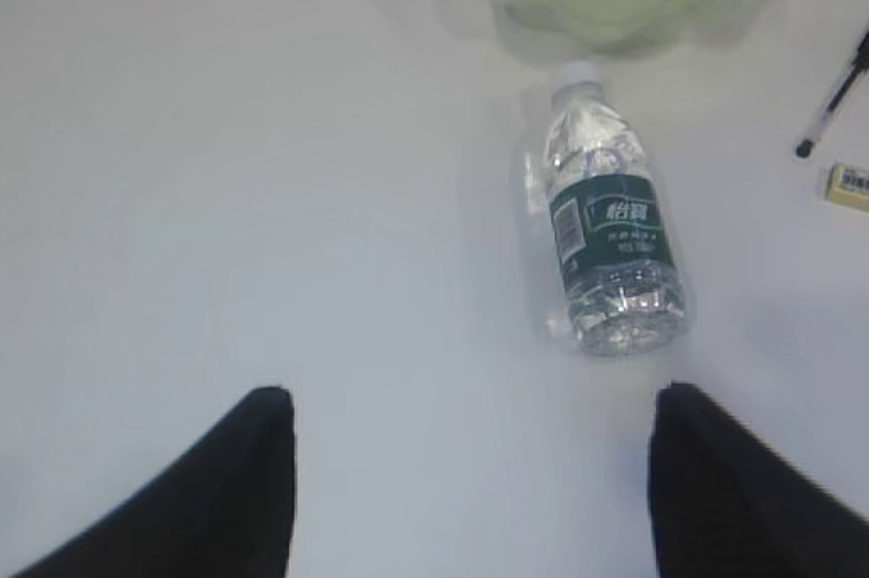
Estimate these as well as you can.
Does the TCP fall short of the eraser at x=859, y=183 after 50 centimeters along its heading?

no

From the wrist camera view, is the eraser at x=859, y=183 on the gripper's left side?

no

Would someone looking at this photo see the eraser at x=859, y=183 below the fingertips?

no

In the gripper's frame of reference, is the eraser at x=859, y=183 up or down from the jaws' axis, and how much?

8.2 centimeters down

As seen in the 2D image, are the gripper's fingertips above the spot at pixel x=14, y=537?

yes

